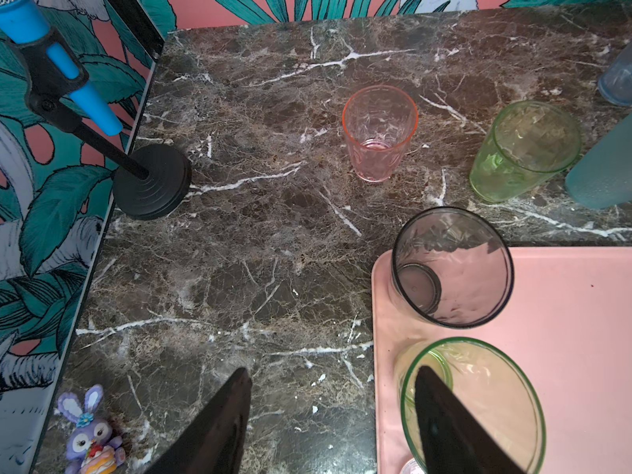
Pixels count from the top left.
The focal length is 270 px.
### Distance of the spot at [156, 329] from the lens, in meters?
I'd say 0.354 meters.

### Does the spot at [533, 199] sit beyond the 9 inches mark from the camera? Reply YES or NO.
YES

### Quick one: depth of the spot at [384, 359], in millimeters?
I'd say 301 millimeters.

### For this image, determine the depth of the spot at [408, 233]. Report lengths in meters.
I'd estimate 0.204 meters.

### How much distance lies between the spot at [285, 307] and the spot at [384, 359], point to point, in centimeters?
Somewhere around 13.0 centimeters.

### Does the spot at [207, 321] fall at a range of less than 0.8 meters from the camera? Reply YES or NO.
YES

